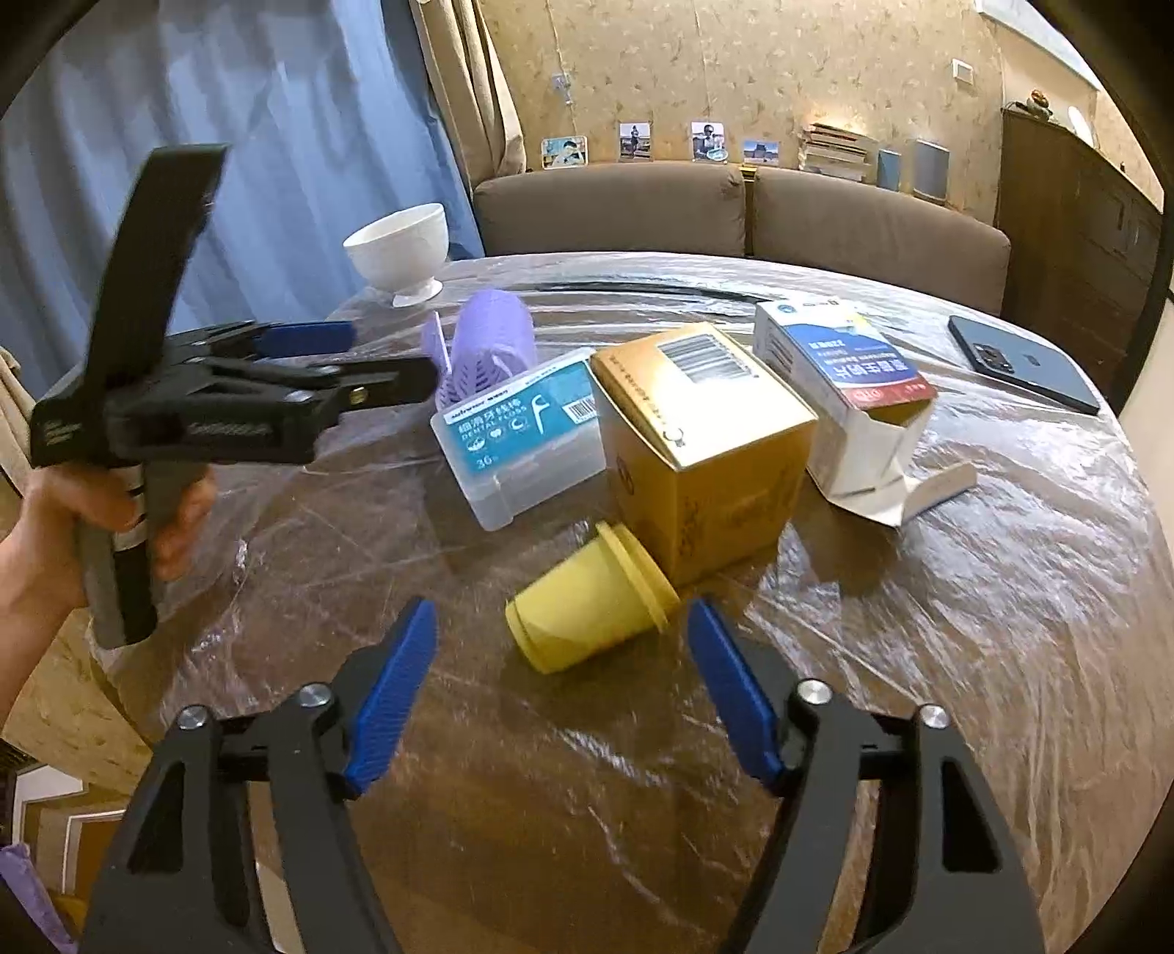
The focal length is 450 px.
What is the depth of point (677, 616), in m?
0.14
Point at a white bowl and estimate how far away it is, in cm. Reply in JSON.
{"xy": [400, 249], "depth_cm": 27.2}
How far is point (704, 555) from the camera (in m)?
0.13
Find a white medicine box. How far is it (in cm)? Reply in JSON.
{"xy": [844, 386], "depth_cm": 12.5}
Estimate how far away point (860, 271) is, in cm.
104.5
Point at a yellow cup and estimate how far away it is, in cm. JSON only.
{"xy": [591, 605], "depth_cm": 11.3}
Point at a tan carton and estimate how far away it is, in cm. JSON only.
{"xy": [701, 440], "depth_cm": 10.4}
